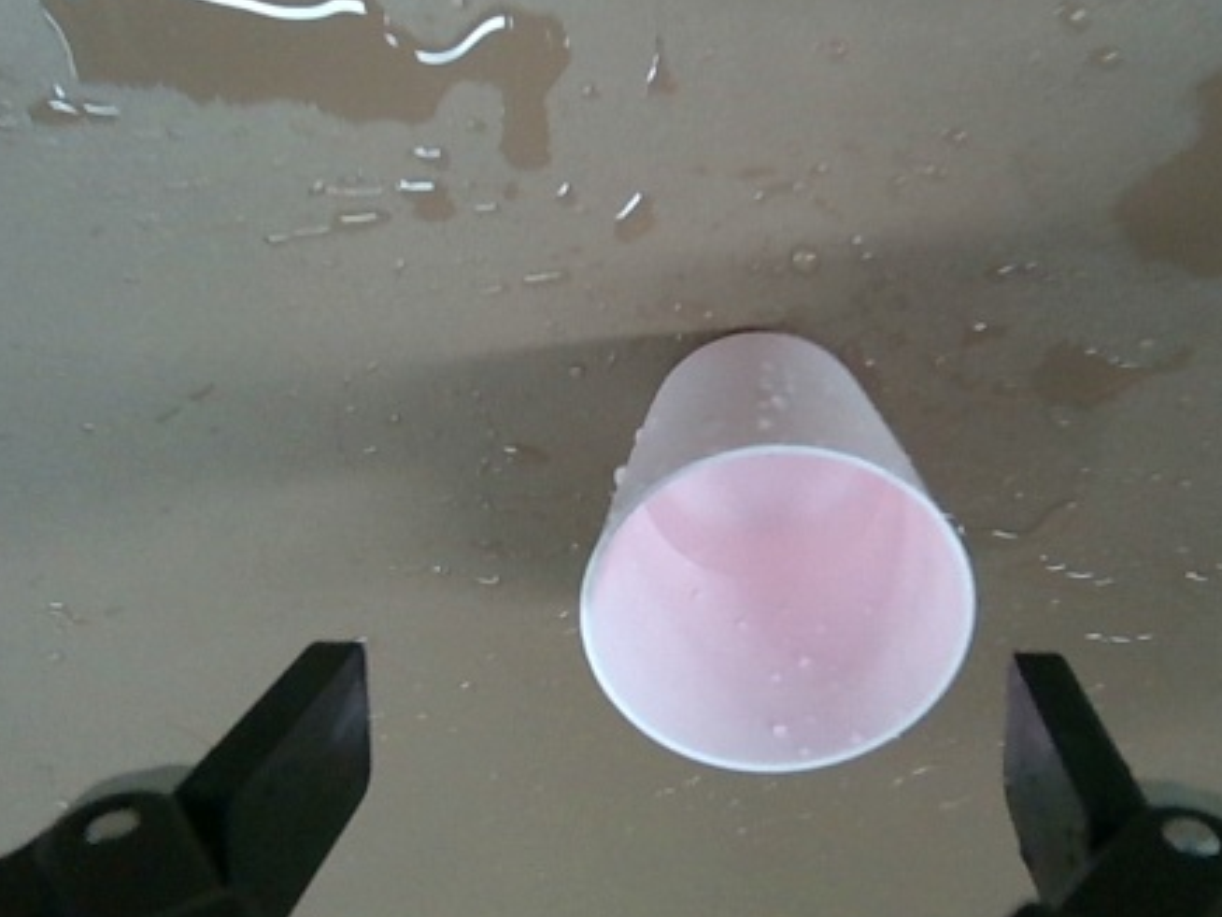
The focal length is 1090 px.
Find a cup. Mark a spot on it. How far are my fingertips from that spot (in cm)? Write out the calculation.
Where the fingertips would meet: pixel (689, 712), depth ≈ 16.4 cm
Cup: pixel (777, 486), depth ≈ 29.6 cm
Forward = object depth - fingertip depth = 29.6 - 16.4 = 13.2 cm
Right of the fingertips ≈ 1.6 cm
Down from the fingertips ≈ -1.2 cm
Total distance = sqrt(forward^2 + right^2 + down^2) = sqrt(13.2^2 + 1.6^2 + (-1.2)^2) = 13.4 cm
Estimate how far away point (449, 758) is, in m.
0.329
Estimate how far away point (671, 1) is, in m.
0.252
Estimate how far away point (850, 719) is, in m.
0.237
